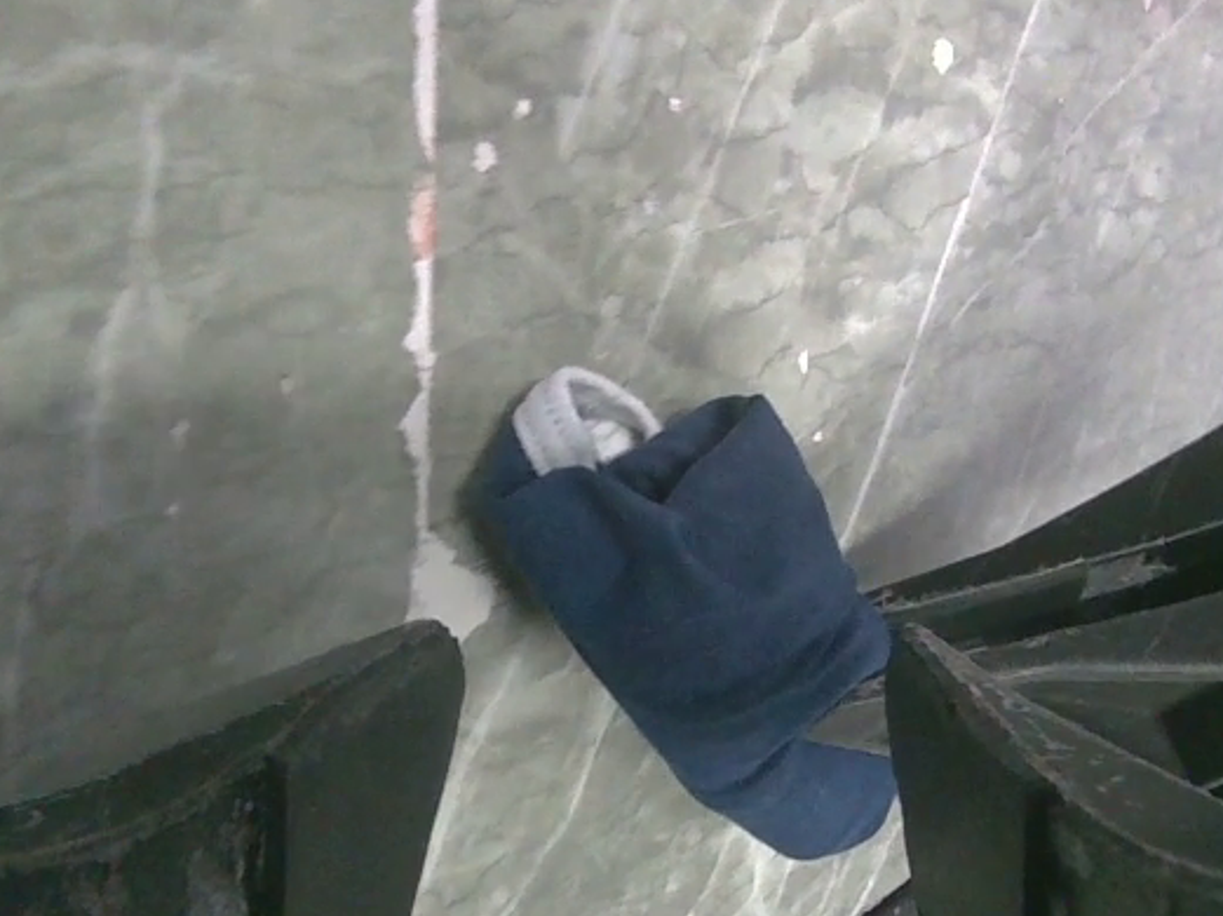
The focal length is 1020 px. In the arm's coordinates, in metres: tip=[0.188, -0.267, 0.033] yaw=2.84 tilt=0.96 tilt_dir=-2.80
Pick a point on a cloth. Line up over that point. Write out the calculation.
Cloth: at (672, 548)
Spot straight below the gripper: (660, 637)
Offset right in the image ≈ 0.003 m
Offset up in the image ≈ 0.013 m
Image right, in the arm's axes = (cos(yaw), sin(yaw)) = (cos(2.84), sin(2.84)) = (-0.955, 0.297)
Image up, in the arm's axes = (-sin(yaw), cos(yaw)) = (-0.297, -0.955)
Move = offset right × image right + offset up × image up = 0.003 × (-0.955, 0.297) + 0.013 × (-0.297, -0.955) = (-0.007, -0.012) m
Goal = tip + move = (0.188, -0.267) + (-0.007, -0.012) = (0.181, -0.279) m
Length of the move = √((-0.007)² + (-0.012)²) = 0.014 m
Already lined up (within 0.02 m)? 0.014 < 0.02, so yes
